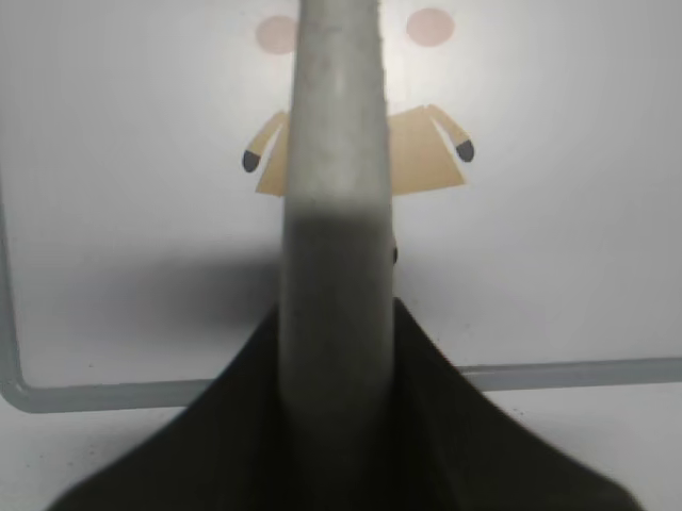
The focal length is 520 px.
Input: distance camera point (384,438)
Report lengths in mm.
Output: 92 mm from the camera.
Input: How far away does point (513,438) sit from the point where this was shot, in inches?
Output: Point (513,438) sits about 2.8 in away.
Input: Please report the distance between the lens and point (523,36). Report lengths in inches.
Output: That's 5.4 in.
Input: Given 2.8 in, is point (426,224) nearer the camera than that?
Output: No
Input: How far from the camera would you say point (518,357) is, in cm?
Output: Around 14.8 cm.
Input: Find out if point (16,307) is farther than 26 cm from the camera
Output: No
